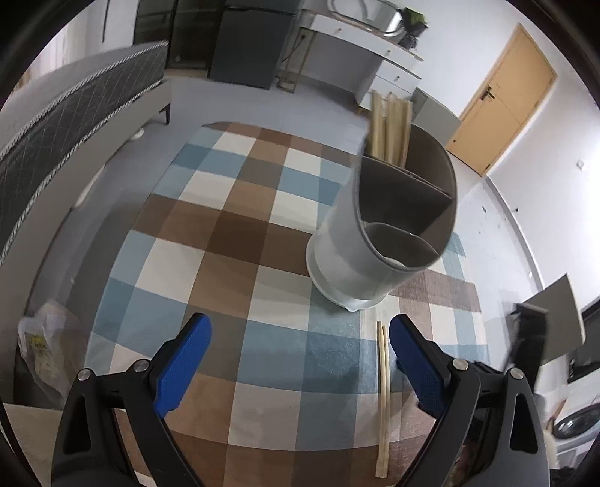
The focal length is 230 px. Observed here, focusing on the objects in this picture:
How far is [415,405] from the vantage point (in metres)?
0.21

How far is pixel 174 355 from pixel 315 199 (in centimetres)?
29.7

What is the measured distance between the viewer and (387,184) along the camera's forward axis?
18.2cm

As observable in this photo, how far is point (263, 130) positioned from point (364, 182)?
0.31m

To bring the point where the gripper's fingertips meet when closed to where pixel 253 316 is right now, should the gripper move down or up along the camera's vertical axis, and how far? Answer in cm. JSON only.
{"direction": "down", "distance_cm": 2.5}

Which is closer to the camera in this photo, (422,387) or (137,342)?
(422,387)

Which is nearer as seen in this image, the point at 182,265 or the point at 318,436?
the point at 318,436

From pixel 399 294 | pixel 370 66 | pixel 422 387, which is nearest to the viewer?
pixel 422 387

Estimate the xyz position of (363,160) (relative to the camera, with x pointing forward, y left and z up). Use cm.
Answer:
(16.7, -5.1, 7.5)

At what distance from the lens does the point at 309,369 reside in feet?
0.68

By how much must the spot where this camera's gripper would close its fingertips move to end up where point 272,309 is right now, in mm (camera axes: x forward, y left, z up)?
(99, 27, -20)

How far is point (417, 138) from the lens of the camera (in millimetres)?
176

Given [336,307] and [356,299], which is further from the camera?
[336,307]

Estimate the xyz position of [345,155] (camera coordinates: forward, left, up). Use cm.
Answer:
(43.6, -9.4, 20.5)

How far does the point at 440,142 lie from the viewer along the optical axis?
141.8 cm

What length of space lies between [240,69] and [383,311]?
176.6 centimetres

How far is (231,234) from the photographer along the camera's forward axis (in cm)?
26.0

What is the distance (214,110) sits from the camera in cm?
103.2

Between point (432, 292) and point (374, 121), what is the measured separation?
0.898 feet

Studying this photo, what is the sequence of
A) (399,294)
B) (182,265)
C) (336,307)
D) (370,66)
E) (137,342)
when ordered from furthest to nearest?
(370,66)
(399,294)
(336,307)
(182,265)
(137,342)

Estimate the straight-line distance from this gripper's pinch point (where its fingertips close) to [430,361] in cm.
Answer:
7.8

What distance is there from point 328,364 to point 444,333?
0.645 ft

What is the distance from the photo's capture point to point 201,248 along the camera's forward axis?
0.782ft

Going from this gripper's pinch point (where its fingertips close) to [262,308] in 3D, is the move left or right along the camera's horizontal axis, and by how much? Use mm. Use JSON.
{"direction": "left", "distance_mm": 37}

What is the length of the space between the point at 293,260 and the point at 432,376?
21.3cm

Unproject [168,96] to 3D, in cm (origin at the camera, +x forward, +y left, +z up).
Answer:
(71.7, 58.1, 70.8)

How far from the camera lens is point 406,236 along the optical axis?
0.597 ft
